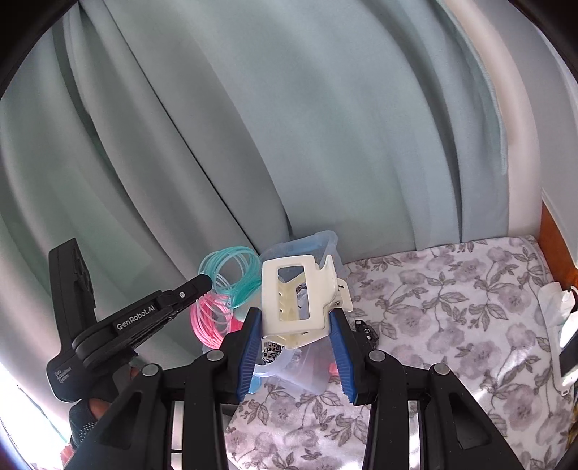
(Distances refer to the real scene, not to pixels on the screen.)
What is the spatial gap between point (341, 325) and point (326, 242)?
1.181ft

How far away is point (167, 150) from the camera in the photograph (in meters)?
0.377

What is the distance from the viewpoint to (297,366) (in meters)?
0.289

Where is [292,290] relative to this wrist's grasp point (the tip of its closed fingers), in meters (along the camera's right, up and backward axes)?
(-0.001, 0.014, -0.007)

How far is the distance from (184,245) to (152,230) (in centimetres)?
7.7

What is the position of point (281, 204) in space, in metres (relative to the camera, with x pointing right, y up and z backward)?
(-0.026, 0.112, -0.499)

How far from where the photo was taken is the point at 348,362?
0.245 feet

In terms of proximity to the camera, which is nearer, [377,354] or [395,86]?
[377,354]

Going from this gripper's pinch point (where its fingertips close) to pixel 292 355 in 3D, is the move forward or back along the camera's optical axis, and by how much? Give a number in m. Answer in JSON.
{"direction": "forward", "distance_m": 0.131}

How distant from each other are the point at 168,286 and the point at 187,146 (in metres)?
0.321

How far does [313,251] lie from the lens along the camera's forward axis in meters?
0.488

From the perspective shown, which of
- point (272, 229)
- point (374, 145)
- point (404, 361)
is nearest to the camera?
point (404, 361)

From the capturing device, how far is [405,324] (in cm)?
35.9

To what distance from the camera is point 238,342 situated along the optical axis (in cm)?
8.7

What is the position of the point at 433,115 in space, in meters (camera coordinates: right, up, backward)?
(0.219, 0.216, -0.242)

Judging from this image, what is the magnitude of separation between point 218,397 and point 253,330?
39 mm

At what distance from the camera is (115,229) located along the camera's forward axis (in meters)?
0.358

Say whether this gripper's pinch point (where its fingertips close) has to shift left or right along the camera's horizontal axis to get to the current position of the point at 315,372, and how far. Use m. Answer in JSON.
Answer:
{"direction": "right", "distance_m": 0.035}

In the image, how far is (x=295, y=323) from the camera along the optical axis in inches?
4.61

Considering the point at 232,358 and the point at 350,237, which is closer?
the point at 232,358

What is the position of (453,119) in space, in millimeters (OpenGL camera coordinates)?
(250, 208, -227)

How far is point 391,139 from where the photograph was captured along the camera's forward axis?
0.298 meters

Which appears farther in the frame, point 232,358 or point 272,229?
point 272,229

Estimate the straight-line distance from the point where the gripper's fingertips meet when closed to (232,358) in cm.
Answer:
5.8

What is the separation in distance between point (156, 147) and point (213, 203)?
184mm

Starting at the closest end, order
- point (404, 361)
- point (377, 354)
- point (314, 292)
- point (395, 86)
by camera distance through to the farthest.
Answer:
point (377, 354) → point (314, 292) → point (395, 86) → point (404, 361)

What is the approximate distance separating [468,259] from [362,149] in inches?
12.55
